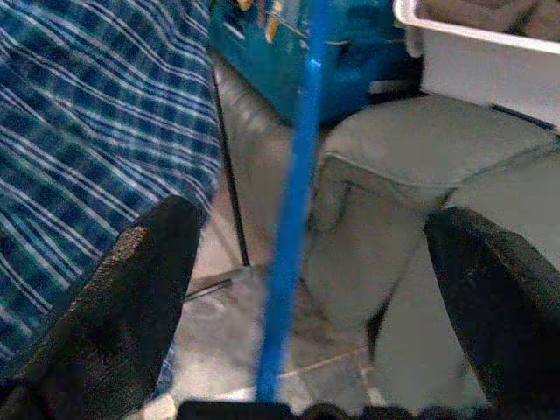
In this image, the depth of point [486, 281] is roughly 7.5 cm.
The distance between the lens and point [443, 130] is 45.4 cm.
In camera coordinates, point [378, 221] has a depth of 50.3 cm.
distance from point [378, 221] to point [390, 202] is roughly 4.4 cm
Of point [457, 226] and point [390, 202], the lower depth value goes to point [457, 226].
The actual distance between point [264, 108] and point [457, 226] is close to 63.4 cm.
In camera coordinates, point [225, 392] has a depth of 71.2 cm.
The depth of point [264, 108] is 68.8 cm.
